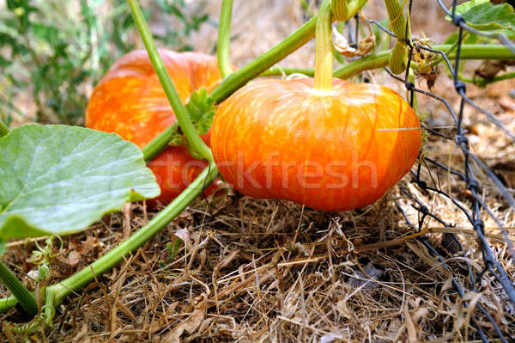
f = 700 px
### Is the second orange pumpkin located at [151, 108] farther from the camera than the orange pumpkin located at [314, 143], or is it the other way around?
the second orange pumpkin

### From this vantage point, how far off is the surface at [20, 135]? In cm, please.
60.0 centimeters

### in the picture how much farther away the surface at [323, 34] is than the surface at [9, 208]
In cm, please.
11.6 centimeters

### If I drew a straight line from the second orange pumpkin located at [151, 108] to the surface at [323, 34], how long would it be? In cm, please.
24.9 centimeters

